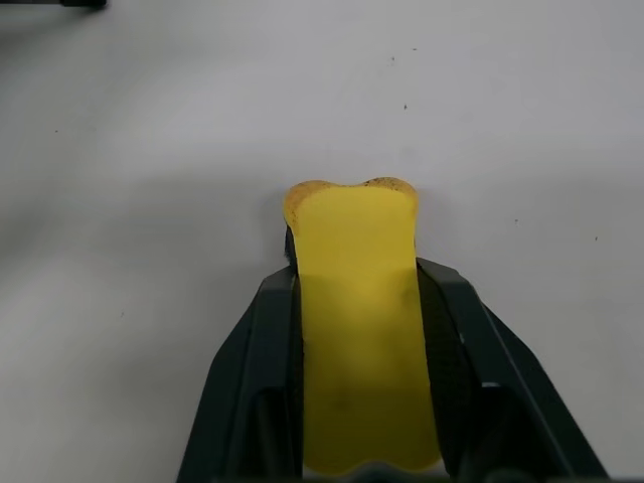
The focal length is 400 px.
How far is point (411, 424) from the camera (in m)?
0.079
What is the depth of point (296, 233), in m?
0.094
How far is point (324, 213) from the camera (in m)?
0.095
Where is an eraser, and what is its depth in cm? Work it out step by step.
Position in the image: (357, 303)
Endpoints: (351, 185), (372, 460)
Size in the image = sqrt((372 - 351)^2 + (460 - 185)^2) = 276 px
Physical size ≈ 6.1 cm
Distance from the camera = focal length * physical size / size in the image = 400 * 6.1 / 276 = 8.8 cm
